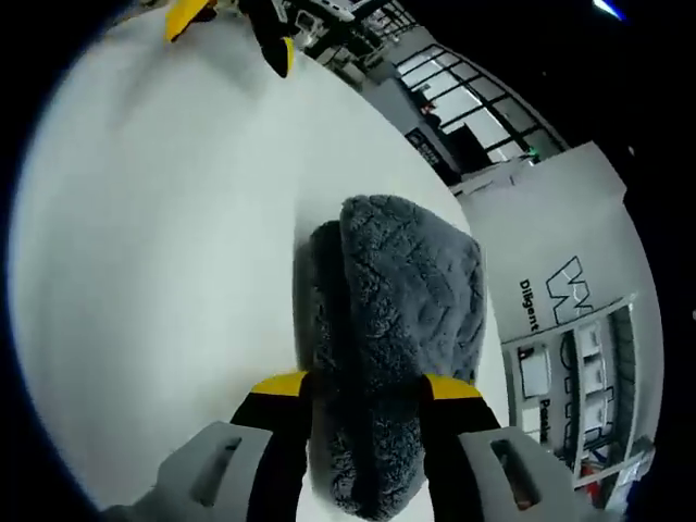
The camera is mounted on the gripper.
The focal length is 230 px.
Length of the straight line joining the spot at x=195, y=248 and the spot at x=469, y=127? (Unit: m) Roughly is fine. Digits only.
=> 4.0
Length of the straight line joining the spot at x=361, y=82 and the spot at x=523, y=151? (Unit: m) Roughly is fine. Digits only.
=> 3.1
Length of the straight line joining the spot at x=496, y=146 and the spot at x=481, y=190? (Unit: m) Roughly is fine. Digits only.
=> 1.4
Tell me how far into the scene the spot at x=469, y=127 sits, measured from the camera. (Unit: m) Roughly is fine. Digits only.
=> 2.9
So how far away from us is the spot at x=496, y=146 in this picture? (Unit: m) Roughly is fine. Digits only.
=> 2.7
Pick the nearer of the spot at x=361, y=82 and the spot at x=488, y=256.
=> spot at x=488, y=256
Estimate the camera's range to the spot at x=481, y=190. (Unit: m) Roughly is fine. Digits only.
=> 2.2
